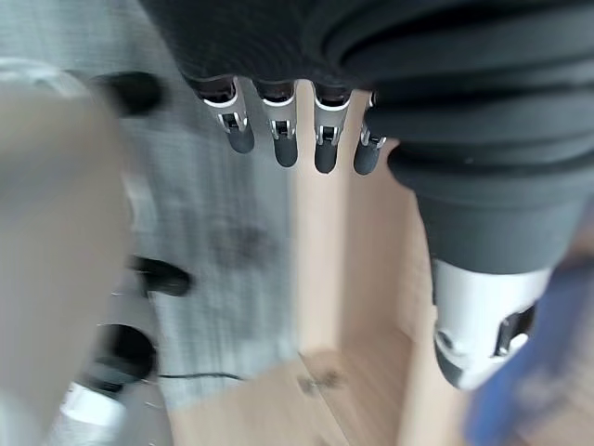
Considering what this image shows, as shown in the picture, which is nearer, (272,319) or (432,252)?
(432,252)

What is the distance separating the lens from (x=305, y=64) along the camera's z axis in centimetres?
6.6

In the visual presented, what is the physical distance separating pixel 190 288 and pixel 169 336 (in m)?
0.15

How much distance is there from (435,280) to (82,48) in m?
0.66

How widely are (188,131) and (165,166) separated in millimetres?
84

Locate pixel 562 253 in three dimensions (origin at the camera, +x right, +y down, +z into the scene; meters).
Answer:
(0.050, 0.003, 0.055)

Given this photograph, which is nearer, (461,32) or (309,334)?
(461,32)

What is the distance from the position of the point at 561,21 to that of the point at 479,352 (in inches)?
2.56

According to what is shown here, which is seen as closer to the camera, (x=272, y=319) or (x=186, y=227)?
(x=186, y=227)

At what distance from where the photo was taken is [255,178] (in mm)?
647

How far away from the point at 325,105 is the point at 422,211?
10.2 centimetres

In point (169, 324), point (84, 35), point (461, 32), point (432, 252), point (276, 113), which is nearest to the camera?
point (461, 32)

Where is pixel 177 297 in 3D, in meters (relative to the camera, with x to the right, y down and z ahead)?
(-0.292, 0.141, 0.670)

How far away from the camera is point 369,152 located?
16.2 centimetres

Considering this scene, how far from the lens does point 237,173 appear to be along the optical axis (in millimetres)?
628

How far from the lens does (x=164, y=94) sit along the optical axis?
538mm

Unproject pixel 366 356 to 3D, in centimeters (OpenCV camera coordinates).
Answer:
(17.9, 33.9, 81.6)

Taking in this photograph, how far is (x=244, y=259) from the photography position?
0.70 m

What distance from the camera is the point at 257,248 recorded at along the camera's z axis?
27.67 inches

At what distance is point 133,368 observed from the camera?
0.33 m

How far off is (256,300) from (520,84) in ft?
2.44

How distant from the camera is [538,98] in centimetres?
4.0

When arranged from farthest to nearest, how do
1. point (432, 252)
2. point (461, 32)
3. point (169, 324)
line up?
point (169, 324)
point (432, 252)
point (461, 32)
